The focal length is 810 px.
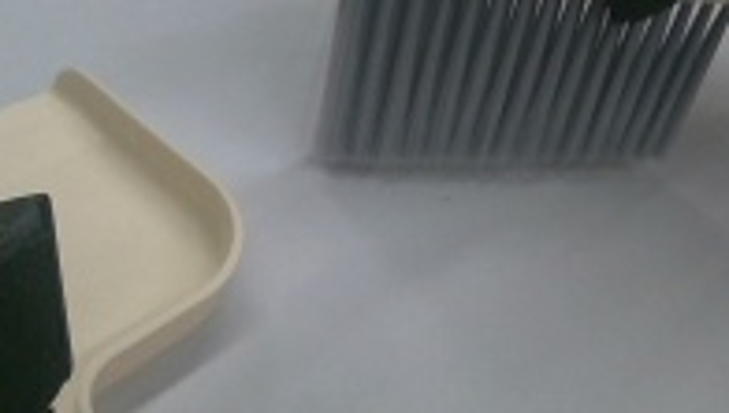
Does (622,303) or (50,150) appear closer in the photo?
(50,150)

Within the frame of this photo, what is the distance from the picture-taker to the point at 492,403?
230mm

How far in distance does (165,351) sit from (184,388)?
0.01 metres

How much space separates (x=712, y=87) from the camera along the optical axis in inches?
16.13

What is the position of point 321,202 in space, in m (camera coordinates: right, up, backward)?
(-0.014, 0.001, -0.270)

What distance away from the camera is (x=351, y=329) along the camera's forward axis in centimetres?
23.5

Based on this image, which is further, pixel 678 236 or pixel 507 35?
pixel 678 236

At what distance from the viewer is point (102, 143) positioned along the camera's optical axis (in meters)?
0.25

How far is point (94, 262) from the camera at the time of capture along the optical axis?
22.3cm

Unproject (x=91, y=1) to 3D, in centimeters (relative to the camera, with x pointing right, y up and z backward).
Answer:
(-10.7, 8.0, -31.7)

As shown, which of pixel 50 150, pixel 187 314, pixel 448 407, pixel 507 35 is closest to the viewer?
pixel 187 314

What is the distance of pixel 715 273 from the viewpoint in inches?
11.89

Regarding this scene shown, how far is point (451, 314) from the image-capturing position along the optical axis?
9.83 inches

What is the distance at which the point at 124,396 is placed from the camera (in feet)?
0.66

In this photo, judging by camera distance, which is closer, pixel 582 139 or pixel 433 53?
pixel 433 53

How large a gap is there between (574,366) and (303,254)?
91 mm

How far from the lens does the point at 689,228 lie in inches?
12.48

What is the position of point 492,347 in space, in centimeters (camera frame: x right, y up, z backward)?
(3.9, -4.3, -24.4)

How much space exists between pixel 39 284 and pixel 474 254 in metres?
0.20

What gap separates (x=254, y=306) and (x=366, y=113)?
0.08m

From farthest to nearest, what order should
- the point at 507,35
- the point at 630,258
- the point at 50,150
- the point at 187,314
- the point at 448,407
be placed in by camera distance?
the point at 630,258 > the point at 507,35 > the point at 50,150 > the point at 448,407 > the point at 187,314

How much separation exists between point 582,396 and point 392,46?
0.404ft
